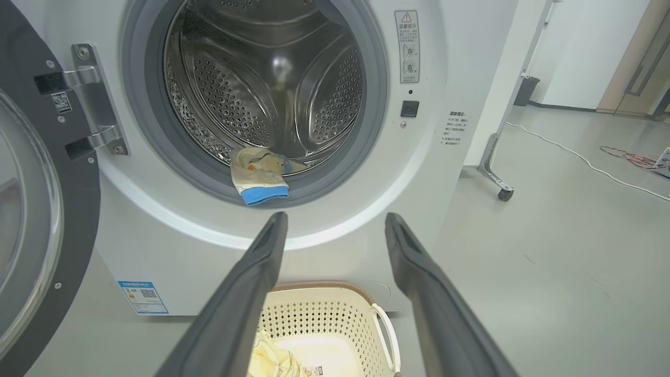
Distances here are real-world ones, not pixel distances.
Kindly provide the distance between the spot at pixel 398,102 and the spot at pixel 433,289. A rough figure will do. 32 cm.
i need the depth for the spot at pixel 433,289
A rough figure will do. 7 cm.
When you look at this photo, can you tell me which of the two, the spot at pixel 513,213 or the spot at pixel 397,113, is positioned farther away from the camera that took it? The spot at pixel 513,213.
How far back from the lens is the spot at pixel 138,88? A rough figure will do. 31 cm.
